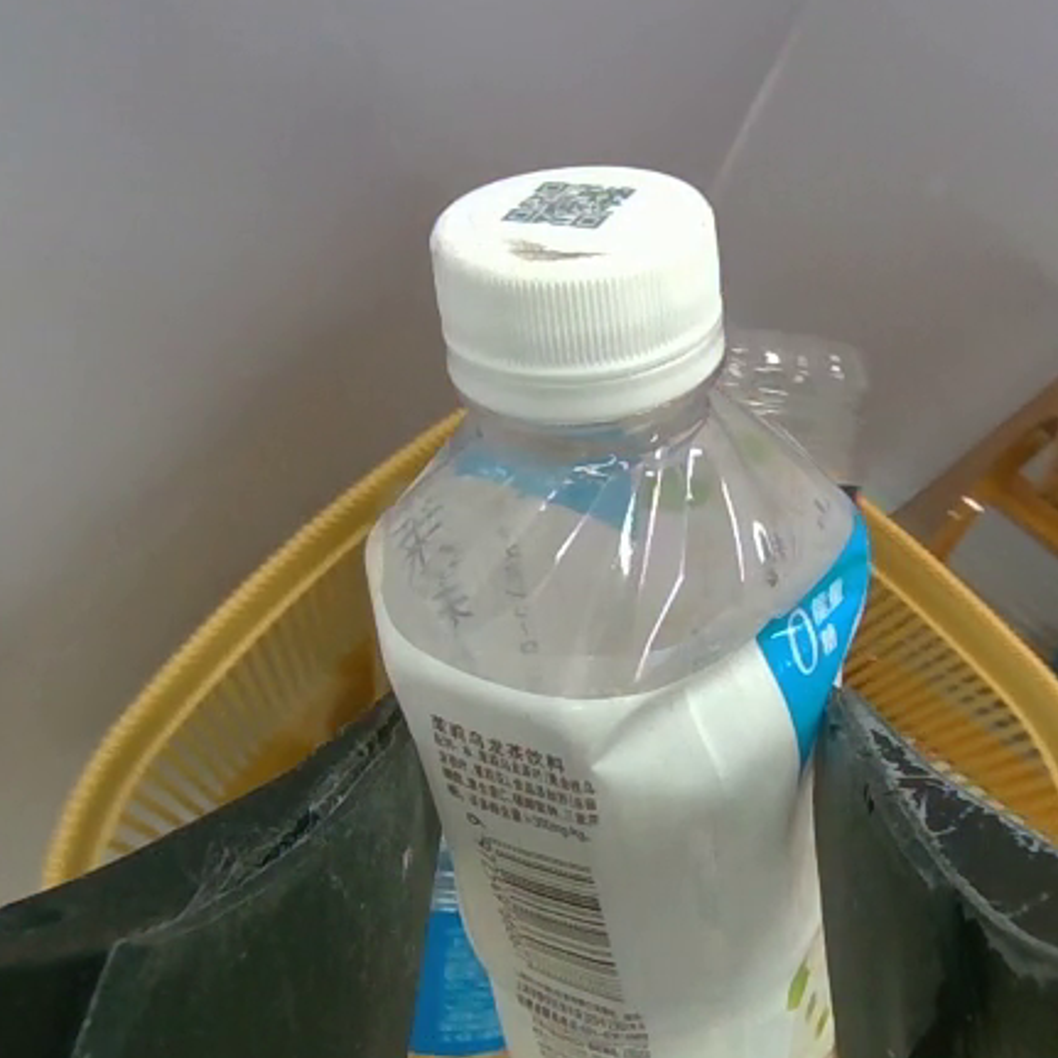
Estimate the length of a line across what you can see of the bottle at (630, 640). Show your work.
Real size ≈ 5.6 cm
Opposite edges: (379, 640), (848, 640)
Size in pixels = 848 - 379 = 469 px
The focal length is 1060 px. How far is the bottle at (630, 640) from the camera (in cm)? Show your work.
Distance = focal length * real size / size in pixels = 1060 * 5.6 / 469 = 12.7 cm
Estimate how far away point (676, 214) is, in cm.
11.2
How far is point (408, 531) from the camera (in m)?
0.13
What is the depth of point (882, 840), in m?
0.10
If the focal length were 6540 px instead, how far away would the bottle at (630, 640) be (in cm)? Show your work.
Distance = focal length * real size / size in pixels = 6540 * 5.6 / 469 = 78.1 cm
